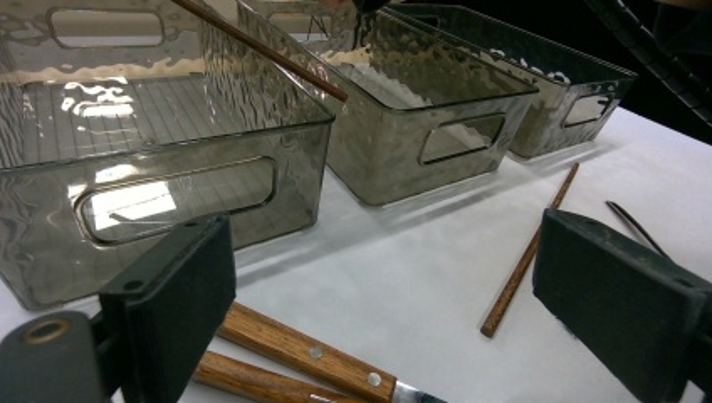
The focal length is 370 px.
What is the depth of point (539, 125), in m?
0.330
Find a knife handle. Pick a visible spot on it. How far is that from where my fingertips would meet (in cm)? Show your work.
Where the fingertips would meet: at (386, 225), depth ~ 11.4 cm
Knife handle: at (251, 329), depth ~ 16.3 cm
Forward = object depth - fingertip depth = 16.3 - 11.4 = 4.9 cm
Right of the fingertips ~ -5.7 cm
Down from the fingertips ~ 5.0 cm
Distance = sqrt(forward**2 + right**2 + down**2) = sqrt(4.9**2 + (-5.7)**2 + 5.0**2) = 9.0 cm
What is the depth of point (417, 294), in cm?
20.7
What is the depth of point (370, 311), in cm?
19.3
